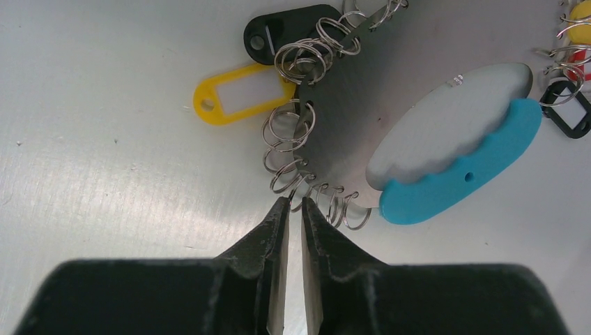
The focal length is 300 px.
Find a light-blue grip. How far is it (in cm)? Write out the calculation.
Location: (411, 202)
Edge pixels: (384, 218), (542, 114)
Size in pixels = sqrt((542 - 384)^2 + (218 - 114)^2) = 189 px
Actual size: about 11.7 cm
Depth = focal length * actual size / size in pixels = 300 * 11.7 / 189 = 18.6 cm
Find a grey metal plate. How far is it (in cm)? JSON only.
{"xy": [446, 38], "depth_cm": 15.6}
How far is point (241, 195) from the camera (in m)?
0.156
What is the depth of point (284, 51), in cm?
13.5
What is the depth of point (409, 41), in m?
0.150
